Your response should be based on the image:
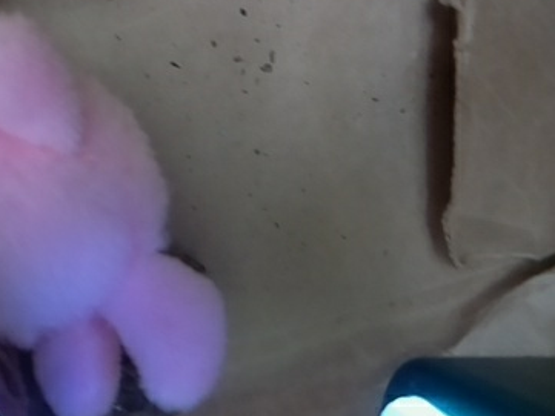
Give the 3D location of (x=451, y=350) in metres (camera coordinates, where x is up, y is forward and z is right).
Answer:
(-0.035, 0.131, 0.043)

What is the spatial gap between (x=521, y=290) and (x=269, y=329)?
0.203 ft

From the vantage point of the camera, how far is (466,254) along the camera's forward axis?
12.8 centimetres

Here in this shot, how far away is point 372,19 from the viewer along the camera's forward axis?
10.8cm

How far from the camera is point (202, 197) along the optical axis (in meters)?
0.108

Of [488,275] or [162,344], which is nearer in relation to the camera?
[162,344]

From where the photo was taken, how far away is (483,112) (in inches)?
4.57

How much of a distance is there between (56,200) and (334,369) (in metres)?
0.086

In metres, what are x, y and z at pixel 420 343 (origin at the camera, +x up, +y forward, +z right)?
(-0.033, 0.130, 0.035)

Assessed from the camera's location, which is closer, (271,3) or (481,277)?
(271,3)

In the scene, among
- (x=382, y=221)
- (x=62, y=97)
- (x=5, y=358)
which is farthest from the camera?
(x=382, y=221)

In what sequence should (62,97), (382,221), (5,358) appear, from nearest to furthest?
(62,97) < (5,358) < (382,221)

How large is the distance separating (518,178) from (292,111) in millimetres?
55

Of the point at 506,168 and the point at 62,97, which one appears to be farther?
the point at 506,168

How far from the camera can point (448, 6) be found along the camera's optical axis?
0.363 ft

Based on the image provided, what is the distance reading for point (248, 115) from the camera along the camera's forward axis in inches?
4.21

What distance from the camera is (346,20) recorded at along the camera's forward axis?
0.351 ft

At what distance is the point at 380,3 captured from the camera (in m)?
0.108

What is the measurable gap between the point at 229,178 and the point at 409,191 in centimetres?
4.2

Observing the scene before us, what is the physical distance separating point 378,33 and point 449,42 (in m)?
0.016

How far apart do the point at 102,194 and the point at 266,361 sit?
72 millimetres

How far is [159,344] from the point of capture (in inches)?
2.77

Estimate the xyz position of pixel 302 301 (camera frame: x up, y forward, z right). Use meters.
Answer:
(-0.022, 0.121, 0.006)
